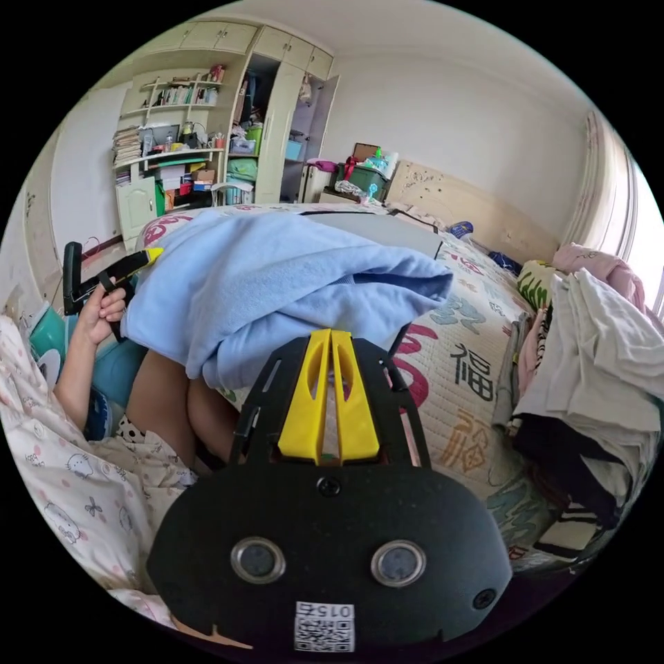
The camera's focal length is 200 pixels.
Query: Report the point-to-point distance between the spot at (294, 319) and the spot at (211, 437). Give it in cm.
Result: 48.3 cm.
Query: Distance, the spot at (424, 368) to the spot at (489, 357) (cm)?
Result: 19.8 cm.
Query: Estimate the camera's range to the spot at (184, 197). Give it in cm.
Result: 188.5 cm.
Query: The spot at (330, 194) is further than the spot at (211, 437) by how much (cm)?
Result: 167.8 cm.
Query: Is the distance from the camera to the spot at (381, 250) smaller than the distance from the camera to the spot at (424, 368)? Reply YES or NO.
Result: YES.
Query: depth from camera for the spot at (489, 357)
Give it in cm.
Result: 33.7 cm.
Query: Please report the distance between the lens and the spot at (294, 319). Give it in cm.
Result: 21.3 cm.
